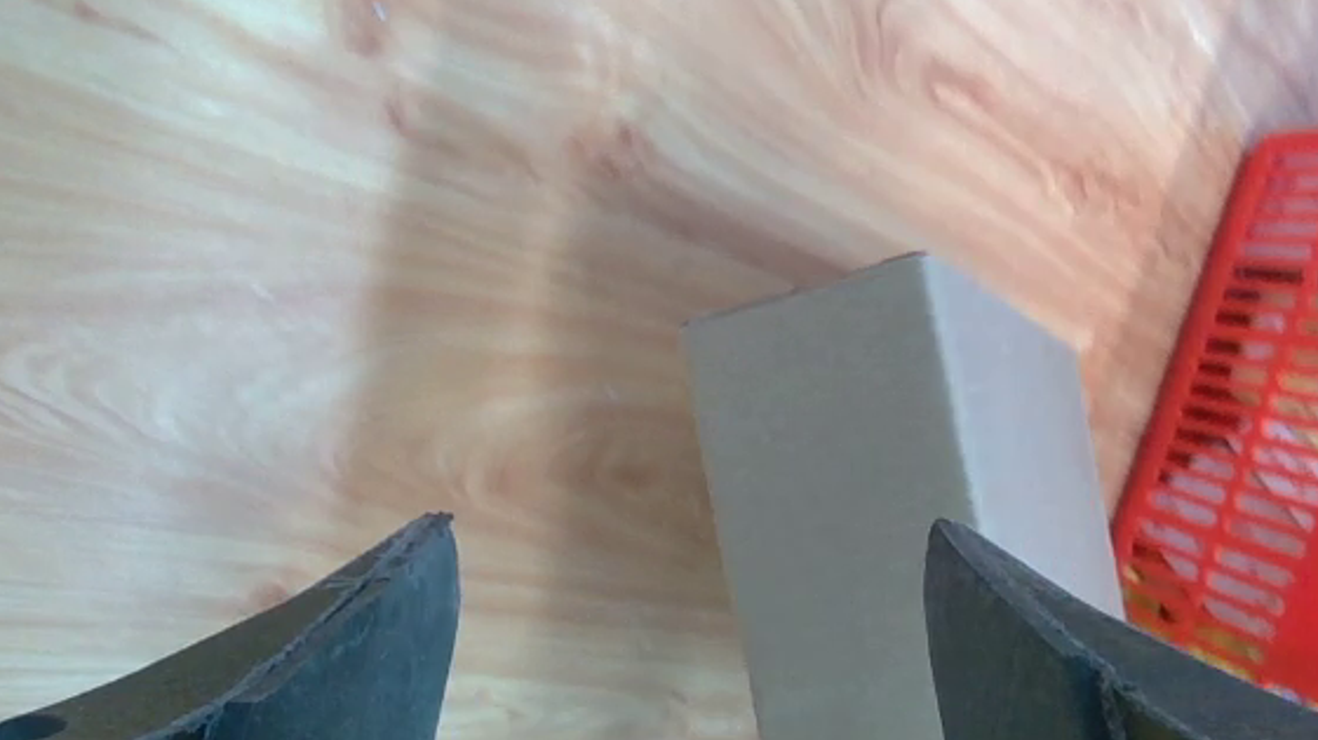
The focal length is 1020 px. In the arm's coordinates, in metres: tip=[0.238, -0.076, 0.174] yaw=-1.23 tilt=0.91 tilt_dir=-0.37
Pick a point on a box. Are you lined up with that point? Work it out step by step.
Box: at (884, 525)
Going straight down, the gripper lands at: (291, 355)
Error right in the picture ≈ 0.081 m
Error up in the picture ≈ -0.026 m
Picture right, in the arm's axes = (cos(yaw), sin(yaw)) = (cos(-1.23), sin(-1.23)) = (0.334, -0.942)
Picture up, in the arm's axes = (-sin(yaw), cos(yaw)) = (0.942, 0.334)
Move = error right · picture right + error up · picture up = 0.081 · (0.334, -0.942) + (-0.026) · (0.942, 0.334) = (0.003, -0.085) m
Goal = tip + move = (0.238, -0.076) + (0.003, -0.085) = (0.241, -0.161) m
Distance to move = √(0.003² + (-0.085)²) = 0.085 m
Lined up (within 0.02 m)? 0.085 ≥ 0.02, so no
